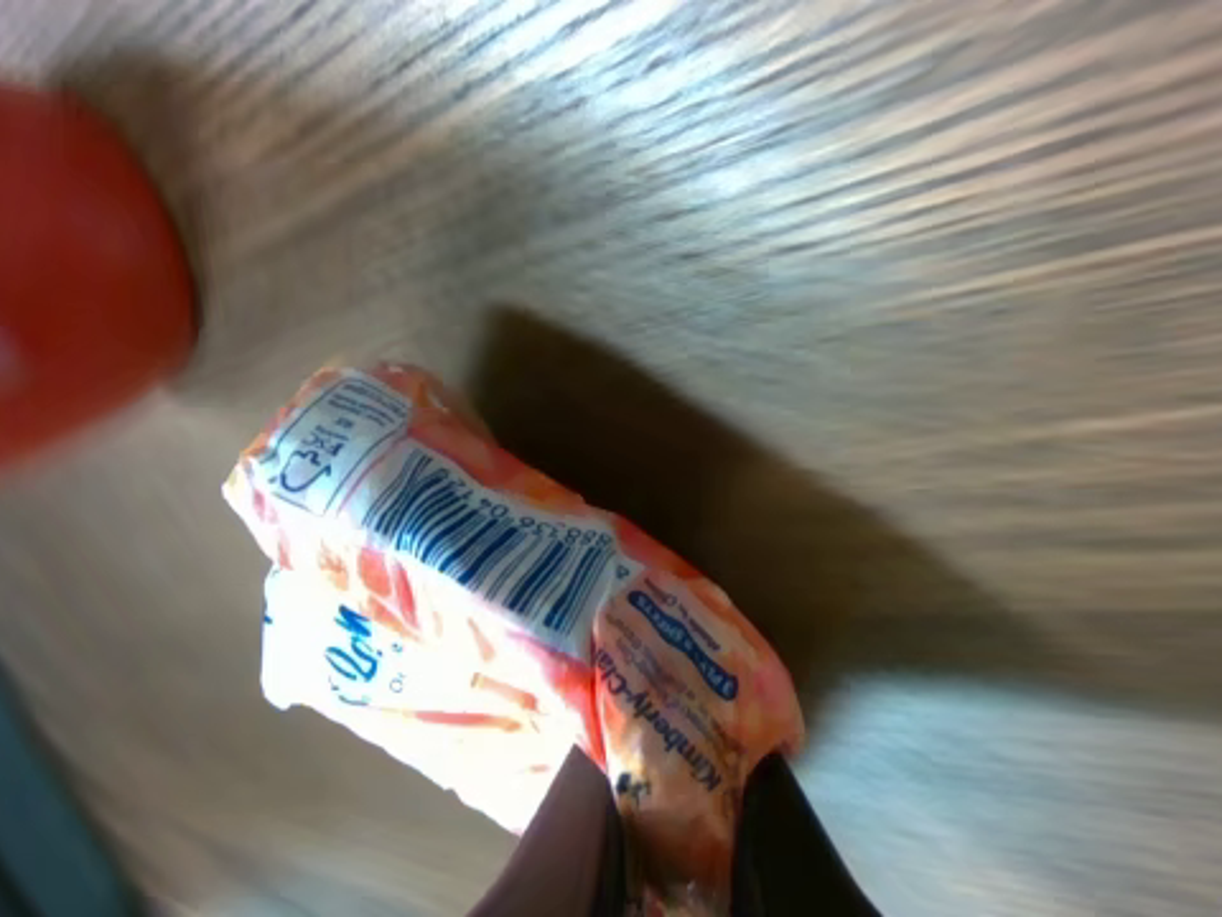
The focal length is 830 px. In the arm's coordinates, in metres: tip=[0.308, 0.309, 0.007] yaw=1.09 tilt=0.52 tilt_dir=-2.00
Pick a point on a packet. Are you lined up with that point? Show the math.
Packet: at (484, 612)
Where the gripper would land: (748, 667)
Offset right in the image ≈ -0.017 m
Offset up in the image ≈ 0.020 m
Image right, in the arm's axes = (cos(yaw), sin(yaw)) = (cos(1.09), sin(1.09)) = (0.462, 0.887)
Image up, in the arm's axes = (-sin(yaw), cos(yaw)) = (-0.887, 0.462)
Move = offset right × image right + offset up × image up = -0.017 × (0.462, 0.887) + 0.020 × (-0.887, 0.462) = (-0.026, -0.006) m
Goal = tip + move = (0.308, 0.309) + (-0.026, -0.006) = (0.282, 0.303) m
Distance to move = √((-0.026)² + (-0.006)²) = 0.027 m
Lined up (within 0.02 m)? 0.027 ≥ 0.02, so no
